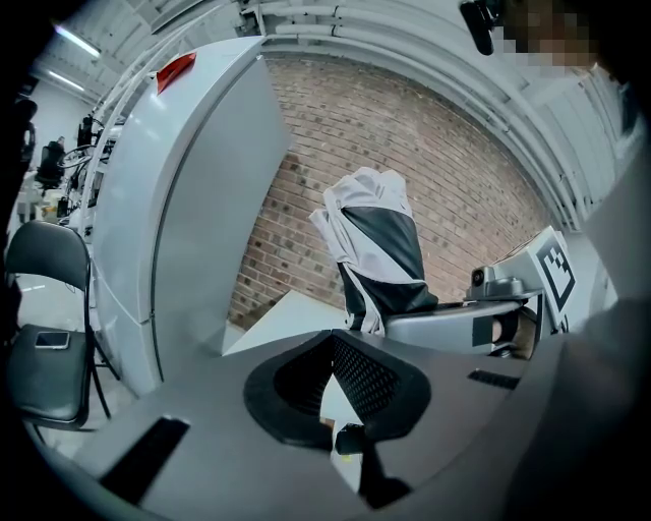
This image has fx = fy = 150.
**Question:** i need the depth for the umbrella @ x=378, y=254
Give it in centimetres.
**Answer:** Looks like 11.6 centimetres.

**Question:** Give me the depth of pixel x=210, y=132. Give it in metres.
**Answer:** Approximately 0.273 metres.

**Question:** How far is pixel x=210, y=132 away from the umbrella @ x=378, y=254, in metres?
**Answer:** Best guess: 0.488 metres.

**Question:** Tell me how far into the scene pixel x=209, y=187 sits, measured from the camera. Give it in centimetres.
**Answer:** Estimated at 36.8 centimetres.

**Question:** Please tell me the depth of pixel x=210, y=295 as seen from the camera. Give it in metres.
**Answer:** Depth: 0.564 metres.

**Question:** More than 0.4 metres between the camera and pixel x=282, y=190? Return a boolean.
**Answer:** True

